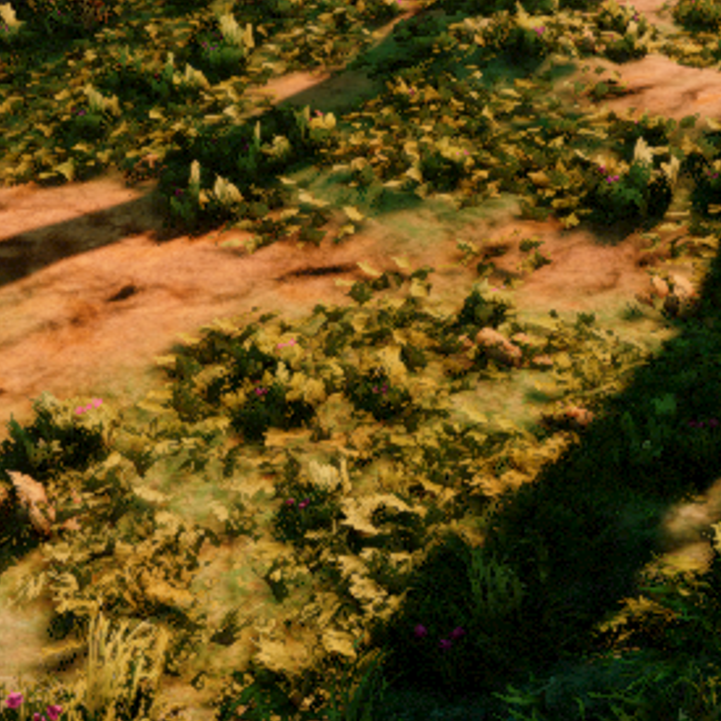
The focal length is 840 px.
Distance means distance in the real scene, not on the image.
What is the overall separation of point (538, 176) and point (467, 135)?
1073 millimetres

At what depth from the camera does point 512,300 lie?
636cm

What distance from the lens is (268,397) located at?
555 cm

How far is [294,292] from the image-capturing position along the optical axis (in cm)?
699

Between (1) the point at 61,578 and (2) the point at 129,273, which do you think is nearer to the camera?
(1) the point at 61,578

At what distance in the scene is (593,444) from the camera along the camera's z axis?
4842 millimetres

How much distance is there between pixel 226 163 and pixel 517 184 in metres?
3.04

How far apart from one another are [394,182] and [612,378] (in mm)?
3371

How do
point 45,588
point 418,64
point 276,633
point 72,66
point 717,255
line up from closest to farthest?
1. point 276,633
2. point 45,588
3. point 717,255
4. point 418,64
5. point 72,66

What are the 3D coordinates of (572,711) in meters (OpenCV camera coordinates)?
(0.67, 1.10, 2.55)

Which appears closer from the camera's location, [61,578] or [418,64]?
[61,578]

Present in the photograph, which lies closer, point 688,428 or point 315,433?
point 688,428

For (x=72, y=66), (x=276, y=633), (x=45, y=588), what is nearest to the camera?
(x=276, y=633)

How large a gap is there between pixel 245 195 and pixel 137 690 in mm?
5999

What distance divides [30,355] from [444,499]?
142 inches

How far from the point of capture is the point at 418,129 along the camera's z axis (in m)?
8.87

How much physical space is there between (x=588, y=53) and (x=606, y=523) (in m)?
7.36

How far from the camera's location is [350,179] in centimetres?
826

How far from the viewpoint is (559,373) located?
557 cm

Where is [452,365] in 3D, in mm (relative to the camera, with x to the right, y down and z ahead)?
(663, 38, 5819)

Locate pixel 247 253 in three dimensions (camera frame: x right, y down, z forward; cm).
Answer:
(-97, -96, 764)

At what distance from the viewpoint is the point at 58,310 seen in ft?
22.9

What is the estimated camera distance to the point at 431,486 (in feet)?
15.4
